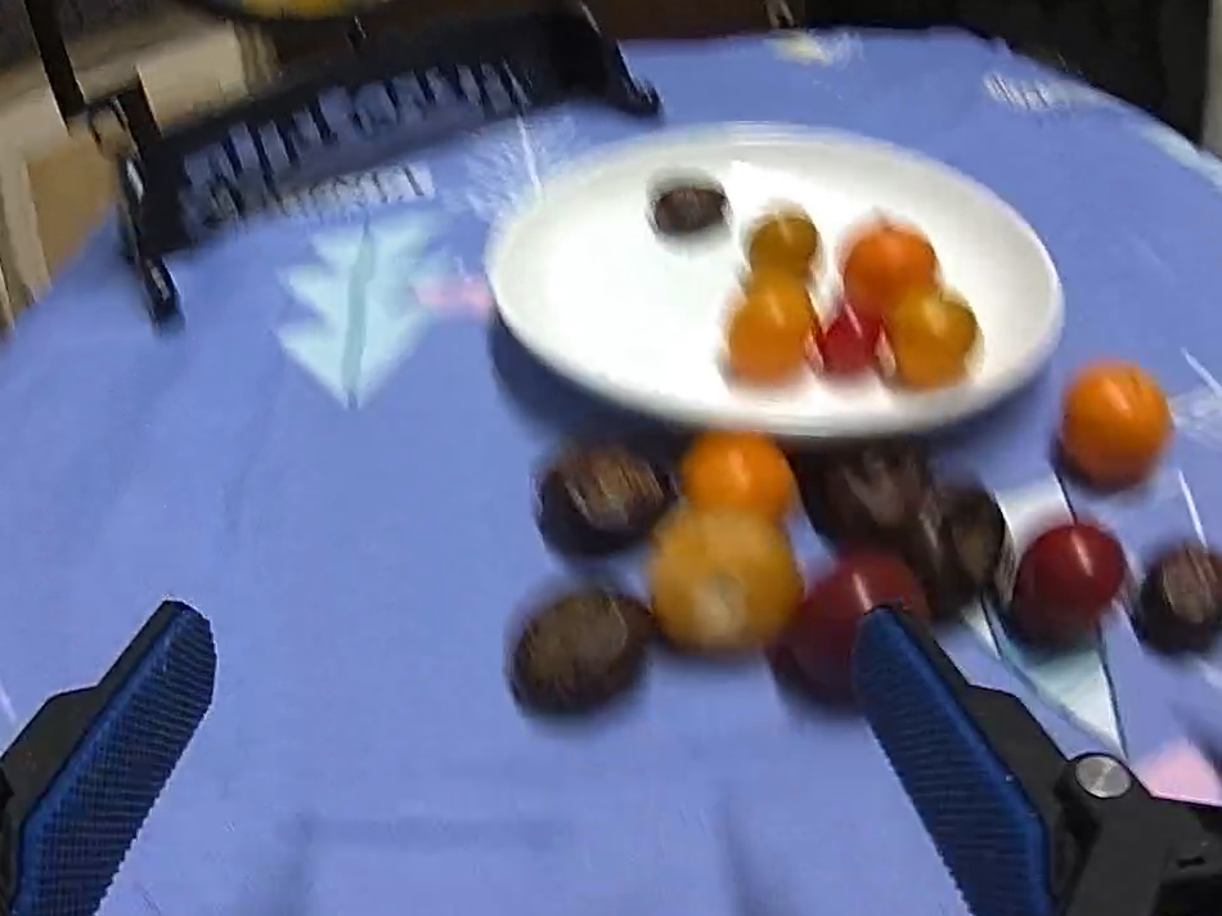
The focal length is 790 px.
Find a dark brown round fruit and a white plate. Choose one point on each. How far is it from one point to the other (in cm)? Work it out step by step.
Dark brown round fruit: at (582, 650), depth ≈ 20.0 cm
White plate: at (624, 308), depth ≈ 34.9 cm
Offset in the image plane ≈ 10.8 cm
Depth offset = 34.9 − 20.0 = 14.9 cm
Total distance = √(offset in the image plane² + depth offset²) = √(10.8² + 14.9²) = 18.4 cm
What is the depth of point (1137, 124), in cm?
46.8
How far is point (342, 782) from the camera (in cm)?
19.4
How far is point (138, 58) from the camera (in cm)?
110.7
